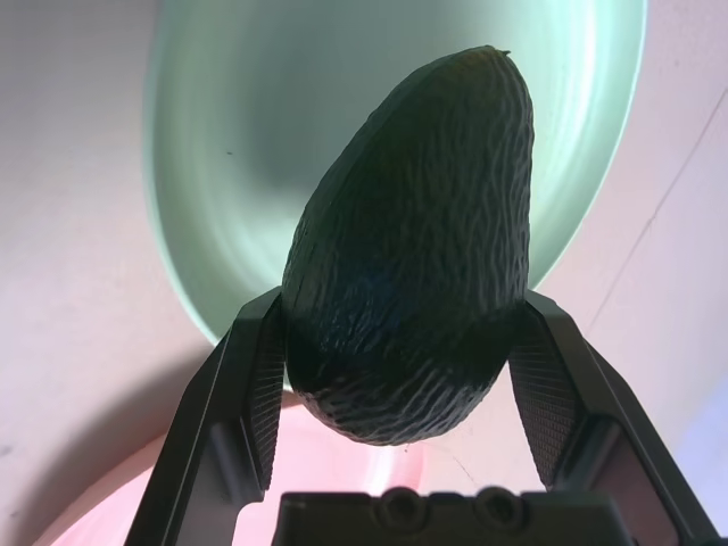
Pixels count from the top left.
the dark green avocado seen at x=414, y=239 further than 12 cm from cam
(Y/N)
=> N
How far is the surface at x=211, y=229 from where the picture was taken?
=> Somewhere near 14 cm.
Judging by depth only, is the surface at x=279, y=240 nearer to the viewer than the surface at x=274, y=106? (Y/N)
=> N
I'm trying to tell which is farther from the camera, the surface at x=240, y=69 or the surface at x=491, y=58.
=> Looks like the surface at x=240, y=69.
